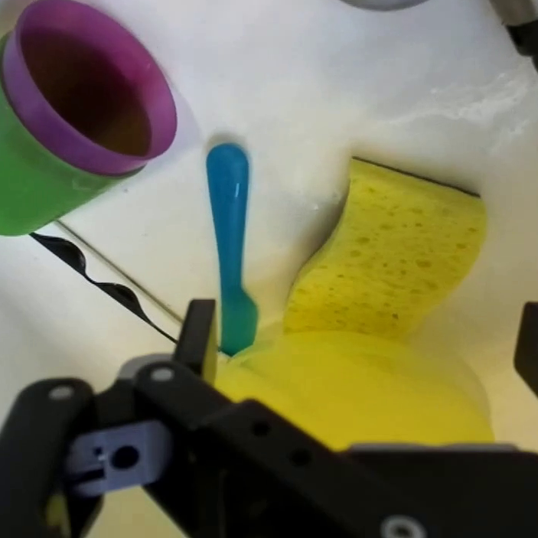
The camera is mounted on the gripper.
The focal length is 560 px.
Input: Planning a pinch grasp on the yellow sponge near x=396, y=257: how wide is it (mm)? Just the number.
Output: 68
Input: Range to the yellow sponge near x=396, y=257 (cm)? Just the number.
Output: 28.5
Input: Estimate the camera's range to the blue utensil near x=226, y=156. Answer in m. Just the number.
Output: 0.286
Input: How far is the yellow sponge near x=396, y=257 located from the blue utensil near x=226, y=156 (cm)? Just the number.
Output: 10.1
